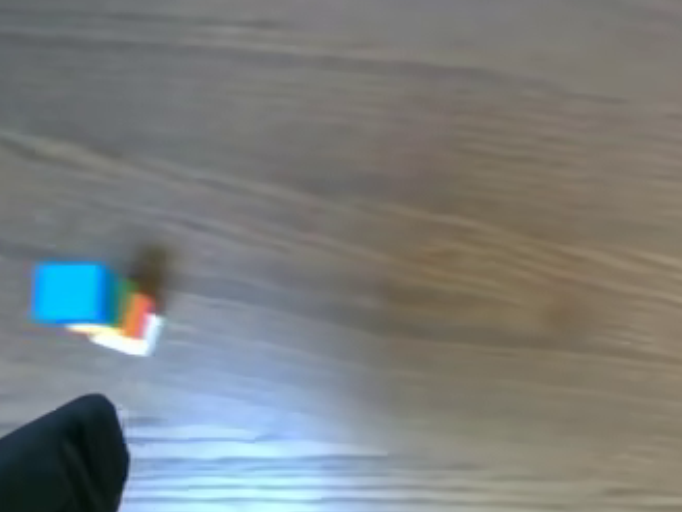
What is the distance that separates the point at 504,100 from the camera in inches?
19.53

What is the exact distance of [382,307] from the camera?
462 millimetres

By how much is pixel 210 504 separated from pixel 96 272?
180 millimetres

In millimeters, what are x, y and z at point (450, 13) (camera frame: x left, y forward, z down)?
(-85, 509, -187)

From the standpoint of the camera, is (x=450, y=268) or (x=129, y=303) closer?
(x=129, y=303)

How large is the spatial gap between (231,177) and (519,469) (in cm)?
27.6

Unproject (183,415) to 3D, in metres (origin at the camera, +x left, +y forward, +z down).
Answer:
(0.095, 0.445, 0.098)

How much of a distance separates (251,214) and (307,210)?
37mm

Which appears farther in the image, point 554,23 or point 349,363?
point 554,23

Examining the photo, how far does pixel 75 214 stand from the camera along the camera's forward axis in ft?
1.536

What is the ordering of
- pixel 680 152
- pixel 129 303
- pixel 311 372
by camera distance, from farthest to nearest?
1. pixel 680 152
2. pixel 311 372
3. pixel 129 303

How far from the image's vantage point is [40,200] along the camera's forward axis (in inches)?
18.48

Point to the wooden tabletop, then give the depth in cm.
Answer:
[622,117], 49.7 cm

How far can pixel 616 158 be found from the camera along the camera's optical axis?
49.0 cm

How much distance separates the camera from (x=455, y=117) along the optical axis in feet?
1.614

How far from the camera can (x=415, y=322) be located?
461mm

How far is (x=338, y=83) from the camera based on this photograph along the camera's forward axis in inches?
19.45

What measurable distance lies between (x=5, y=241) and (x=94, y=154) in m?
0.076
